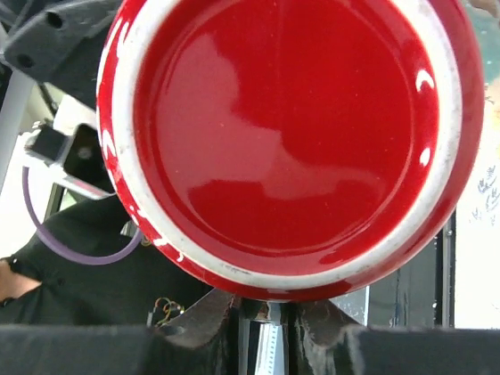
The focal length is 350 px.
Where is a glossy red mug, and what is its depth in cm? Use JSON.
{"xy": [290, 140], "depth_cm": 8.4}
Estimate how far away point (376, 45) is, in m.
0.08
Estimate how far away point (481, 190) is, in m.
0.36
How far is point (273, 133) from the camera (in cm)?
8.4
